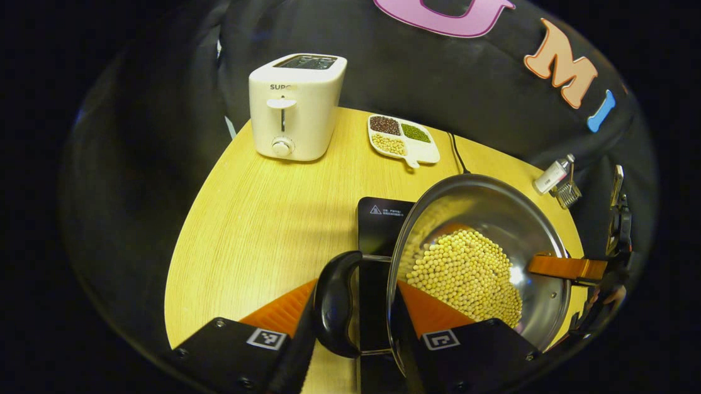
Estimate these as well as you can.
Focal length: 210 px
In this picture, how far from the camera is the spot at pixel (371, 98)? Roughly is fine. 41 cm
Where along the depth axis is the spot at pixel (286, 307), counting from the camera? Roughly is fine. 9 cm
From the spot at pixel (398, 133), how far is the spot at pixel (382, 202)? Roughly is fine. 23 cm
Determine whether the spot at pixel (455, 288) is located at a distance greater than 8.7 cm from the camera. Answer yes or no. yes
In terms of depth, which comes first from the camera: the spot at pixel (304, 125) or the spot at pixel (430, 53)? the spot at pixel (304, 125)
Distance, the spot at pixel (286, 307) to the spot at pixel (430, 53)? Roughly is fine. 50 cm
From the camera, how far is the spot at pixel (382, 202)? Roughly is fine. 23 cm
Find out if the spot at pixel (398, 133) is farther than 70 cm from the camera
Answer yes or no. no
